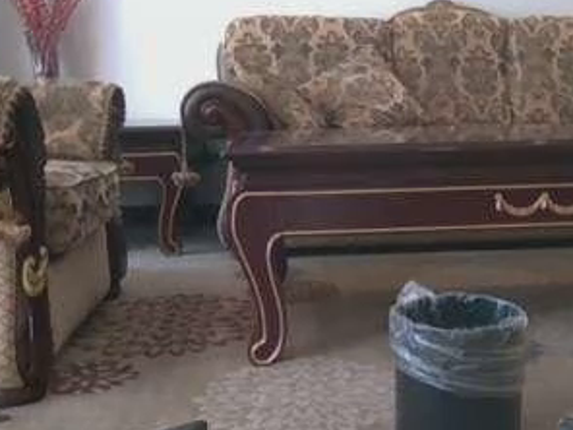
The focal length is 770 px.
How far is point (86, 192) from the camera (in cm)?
180.8
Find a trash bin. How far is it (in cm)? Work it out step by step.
Location: (461, 345)
Opposite edges: (396, 381), (522, 387)
Size in the image = sqrt((522 - 396)^2 + (387 - 381)^2) = 126 px
True size: about 20.5 cm
Distance from the camera = focal length * true size / size in the image = 770 * 20.5 / 126 = 125.3 cm
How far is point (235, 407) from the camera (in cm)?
156.0
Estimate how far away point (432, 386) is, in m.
1.219
